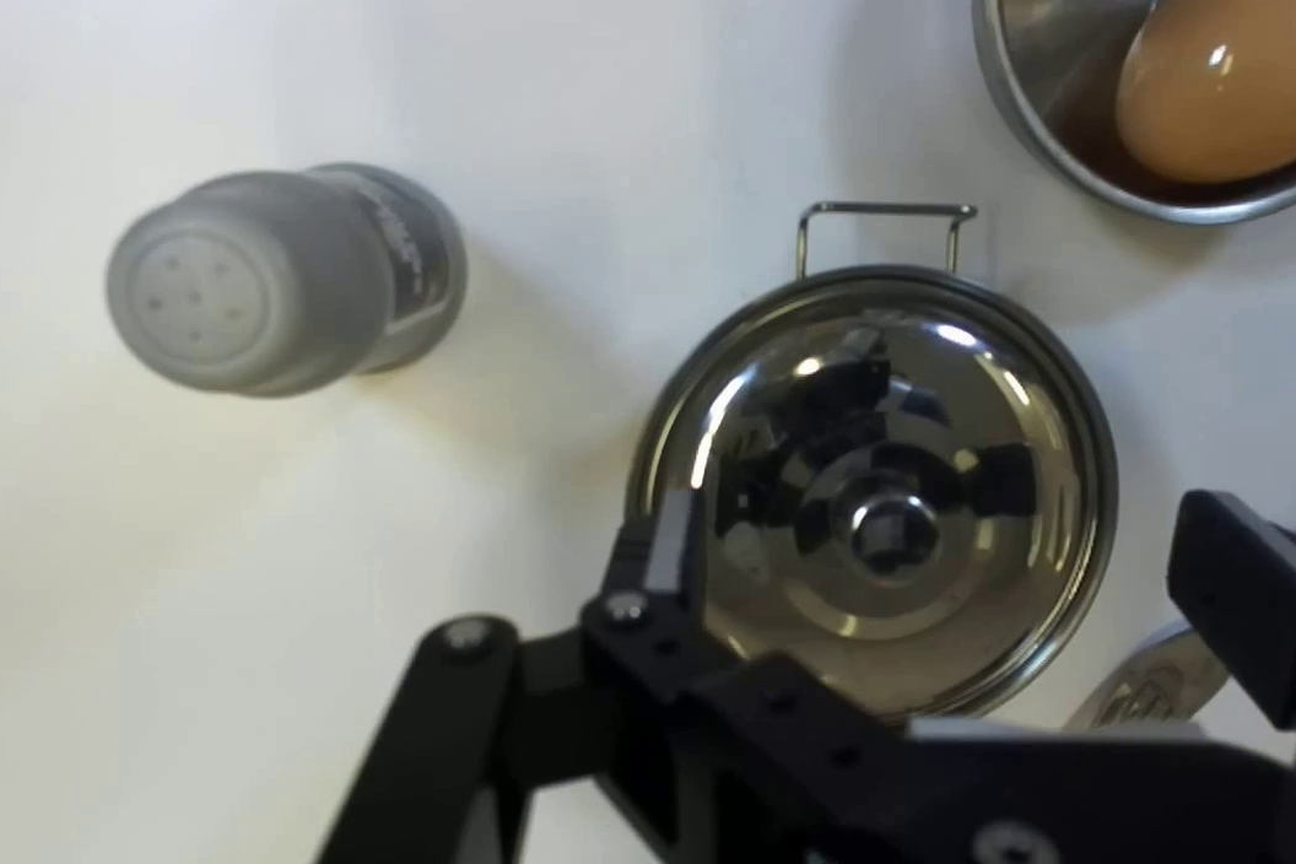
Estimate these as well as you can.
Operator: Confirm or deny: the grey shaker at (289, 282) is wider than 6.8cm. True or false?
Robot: false
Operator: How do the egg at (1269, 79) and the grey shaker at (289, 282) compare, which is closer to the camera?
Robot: the grey shaker
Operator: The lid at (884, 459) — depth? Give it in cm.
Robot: 17.6cm
